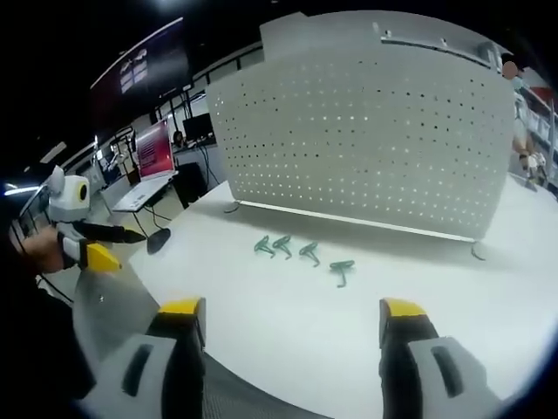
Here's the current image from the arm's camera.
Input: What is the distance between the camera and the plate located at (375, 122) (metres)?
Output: 0.269 m.
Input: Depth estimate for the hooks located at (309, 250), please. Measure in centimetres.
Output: 36.0 cm.
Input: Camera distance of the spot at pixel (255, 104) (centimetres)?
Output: 35.2 cm.
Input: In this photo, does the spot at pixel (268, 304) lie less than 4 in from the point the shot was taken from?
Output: No.
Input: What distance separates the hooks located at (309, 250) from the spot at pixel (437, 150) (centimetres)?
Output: 31.5 cm.
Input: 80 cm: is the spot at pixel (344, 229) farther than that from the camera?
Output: No.
